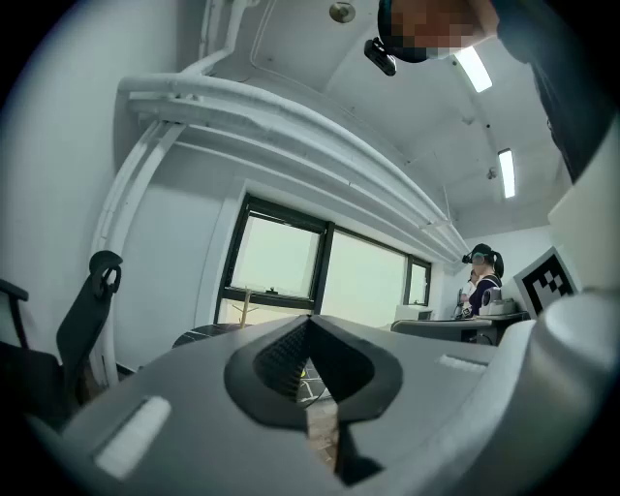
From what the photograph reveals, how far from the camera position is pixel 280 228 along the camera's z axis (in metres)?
1.469

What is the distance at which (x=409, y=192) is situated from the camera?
3.551 ft

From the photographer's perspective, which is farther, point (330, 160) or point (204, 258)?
point (330, 160)

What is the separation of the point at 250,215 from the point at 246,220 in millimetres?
60

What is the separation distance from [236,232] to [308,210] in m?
0.718

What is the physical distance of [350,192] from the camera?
4.611 ft

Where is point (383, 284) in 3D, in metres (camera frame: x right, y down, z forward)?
(1.085, 0.595, 1.968)

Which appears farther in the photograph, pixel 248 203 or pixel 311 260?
pixel 311 260

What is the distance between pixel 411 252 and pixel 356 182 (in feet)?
5.836

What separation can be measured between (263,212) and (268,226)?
0.483 ft

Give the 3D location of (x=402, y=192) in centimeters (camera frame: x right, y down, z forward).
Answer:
(79.9, -44.4, 108.7)

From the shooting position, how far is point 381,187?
118.0 centimetres

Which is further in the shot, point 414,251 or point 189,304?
point 414,251

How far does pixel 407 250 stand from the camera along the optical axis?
2.075 m

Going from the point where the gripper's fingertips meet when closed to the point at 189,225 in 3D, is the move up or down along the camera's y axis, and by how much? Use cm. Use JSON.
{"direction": "up", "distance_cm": 18.3}

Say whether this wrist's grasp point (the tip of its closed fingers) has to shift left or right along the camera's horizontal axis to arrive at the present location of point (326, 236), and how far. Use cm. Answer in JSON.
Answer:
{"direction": "right", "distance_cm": 18.3}

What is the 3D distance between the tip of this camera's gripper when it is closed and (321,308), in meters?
1.463

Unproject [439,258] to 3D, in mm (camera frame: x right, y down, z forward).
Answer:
(2556, 280, 2298)

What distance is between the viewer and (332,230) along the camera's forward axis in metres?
1.608

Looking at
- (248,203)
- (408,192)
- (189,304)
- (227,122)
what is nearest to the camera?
(227,122)

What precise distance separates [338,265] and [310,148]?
1242 millimetres

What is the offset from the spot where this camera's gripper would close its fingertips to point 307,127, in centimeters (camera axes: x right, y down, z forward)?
(-1.9, -75.2, 62.4)

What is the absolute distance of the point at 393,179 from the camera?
39.46 inches

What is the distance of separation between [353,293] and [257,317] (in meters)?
1.141

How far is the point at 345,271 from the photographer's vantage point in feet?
5.580

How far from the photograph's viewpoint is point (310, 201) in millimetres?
1241

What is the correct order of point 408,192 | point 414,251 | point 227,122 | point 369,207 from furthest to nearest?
1. point 414,251
2. point 369,207
3. point 408,192
4. point 227,122
